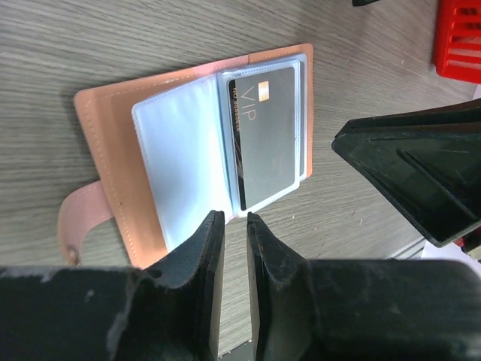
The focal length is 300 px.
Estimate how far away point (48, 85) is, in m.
0.116
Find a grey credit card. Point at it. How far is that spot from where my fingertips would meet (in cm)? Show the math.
Where the fingertips would meet: at (234, 218), depth ≈ 14.9 cm
Grey credit card: at (261, 98), depth ≈ 17.7 cm
Forward = object depth - fingertip depth = 17.7 - 14.9 = 2.8 cm
Right of the fingertips ≈ 1.5 cm
Down from the fingertips ≈ -6.9 cm
Straight-line distance = sqrt(forward^2 + right^2 + down^2) = sqrt(2.8^2 + 1.5^2 + (-6.9)^2) = 7.6 cm
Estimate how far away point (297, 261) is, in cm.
8.1
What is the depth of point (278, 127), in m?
0.196
